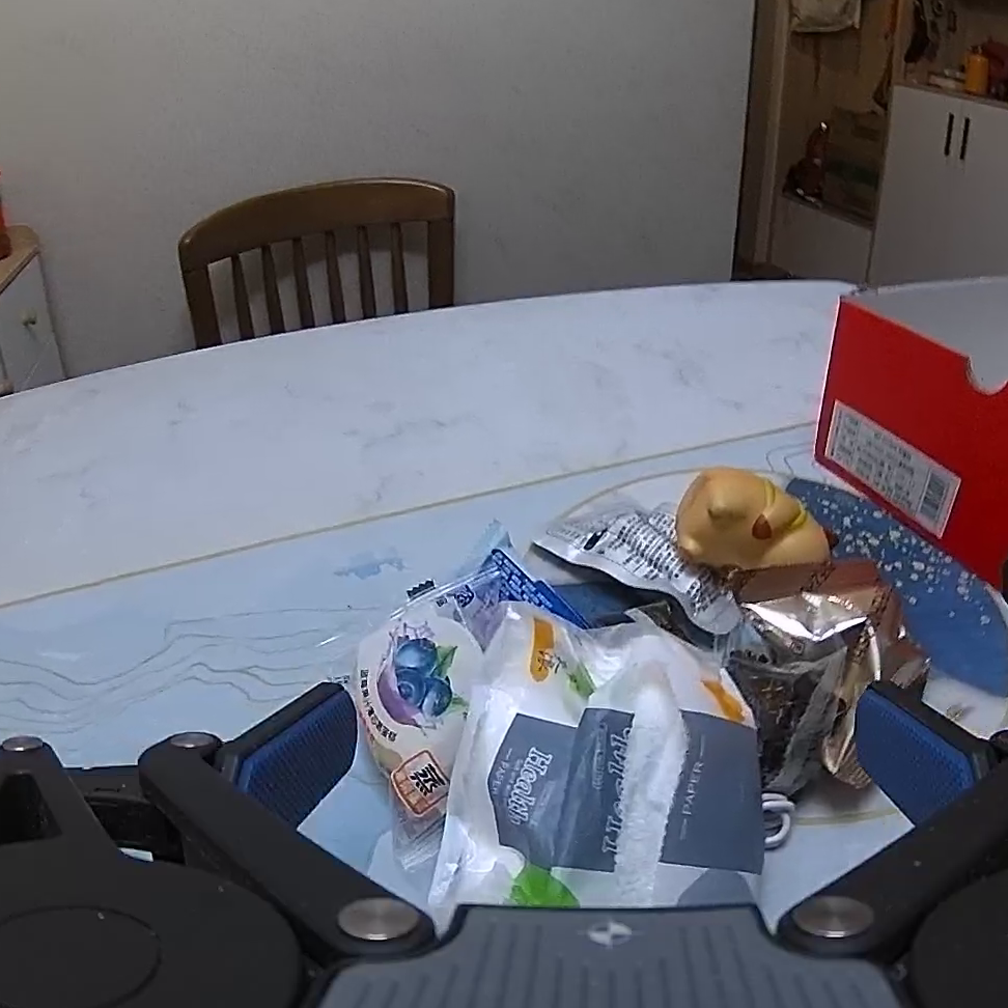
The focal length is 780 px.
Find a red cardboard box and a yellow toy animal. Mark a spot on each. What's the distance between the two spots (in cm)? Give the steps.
Red cardboard box: at (998, 410), depth ≈ 34.7 cm
Yellow toy animal: at (738, 518), depth ≈ 33.3 cm
Offset across the image ≈ 14.6 cm
Depth offset = 34.7 − 33.3 = 1.4 cm
Total distance = √(offset across the image² + depth offset²) = √(14.6² + 1.4²) = 14.7 cm
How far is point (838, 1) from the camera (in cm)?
254.2
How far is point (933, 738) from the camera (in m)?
0.106
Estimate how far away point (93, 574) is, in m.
0.347
